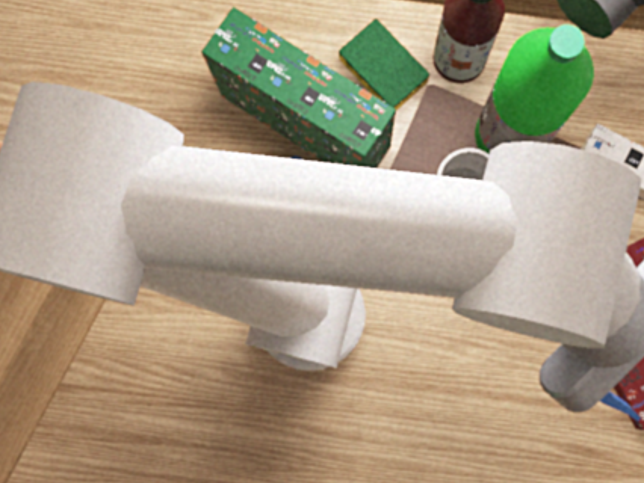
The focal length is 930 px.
From the camera, how far is the box seen at (298, 94) (centimetres)?
=> 98.5cm
Estimate how far from the lens point (20, 332) is. Use centimetres.
=> 92.2cm
Tell me: point (343, 240) or the bottle seen at (467, 27), which is nearer the camera?
=> point (343, 240)
Can you tell me which is farther away, point (189, 154) or point (200, 482)?
=> point (200, 482)
